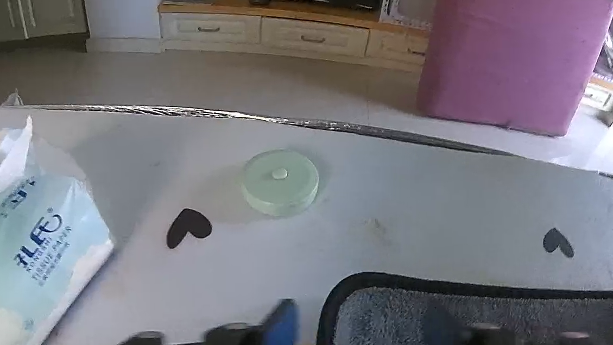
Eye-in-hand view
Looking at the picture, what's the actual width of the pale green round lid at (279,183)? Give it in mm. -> My estimate is 51 millimeters.
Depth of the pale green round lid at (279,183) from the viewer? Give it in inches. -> Roughly 9.9 inches from the viewpoint.
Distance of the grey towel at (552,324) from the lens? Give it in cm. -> Maybe 22.1 centimeters.
